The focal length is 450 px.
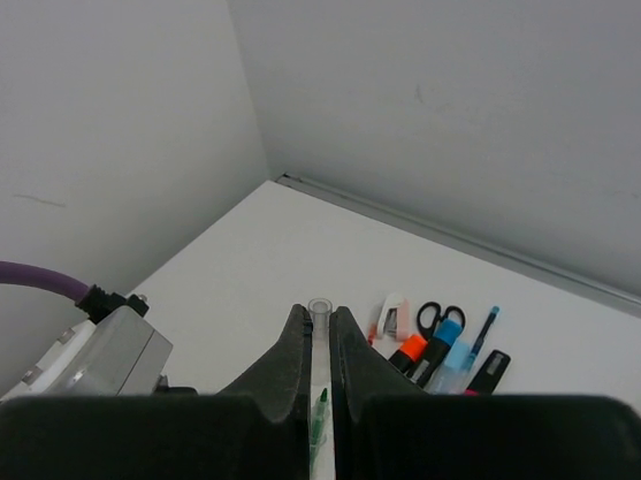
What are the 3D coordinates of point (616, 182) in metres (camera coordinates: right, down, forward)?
(0.379, -0.074, 0.570)

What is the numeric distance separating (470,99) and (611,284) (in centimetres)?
34.4

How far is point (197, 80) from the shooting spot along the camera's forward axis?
81.1 centimetres

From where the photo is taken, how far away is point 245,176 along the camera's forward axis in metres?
0.991

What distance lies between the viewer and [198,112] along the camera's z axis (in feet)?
2.744

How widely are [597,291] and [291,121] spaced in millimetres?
604

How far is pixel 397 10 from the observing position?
2.040ft

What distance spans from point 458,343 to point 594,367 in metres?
0.162

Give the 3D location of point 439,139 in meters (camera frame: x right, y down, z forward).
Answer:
(0.184, -0.156, 0.703)

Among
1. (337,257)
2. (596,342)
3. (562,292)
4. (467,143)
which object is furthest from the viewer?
(337,257)

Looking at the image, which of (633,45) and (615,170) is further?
(615,170)

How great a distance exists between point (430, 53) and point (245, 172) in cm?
49.1

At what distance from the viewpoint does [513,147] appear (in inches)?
24.88

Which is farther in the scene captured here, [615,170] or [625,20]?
[615,170]

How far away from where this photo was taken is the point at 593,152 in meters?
0.567

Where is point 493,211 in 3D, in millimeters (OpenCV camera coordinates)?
(275, -46, 717)

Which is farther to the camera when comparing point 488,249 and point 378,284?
point 488,249

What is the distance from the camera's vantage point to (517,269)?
68.6 centimetres

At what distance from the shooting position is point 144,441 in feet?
0.105

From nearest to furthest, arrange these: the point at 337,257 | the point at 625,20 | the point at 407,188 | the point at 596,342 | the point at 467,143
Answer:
the point at 625,20, the point at 596,342, the point at 467,143, the point at 337,257, the point at 407,188

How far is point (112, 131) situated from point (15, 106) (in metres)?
0.138

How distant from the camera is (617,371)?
530 millimetres

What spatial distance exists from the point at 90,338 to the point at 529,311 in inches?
23.16
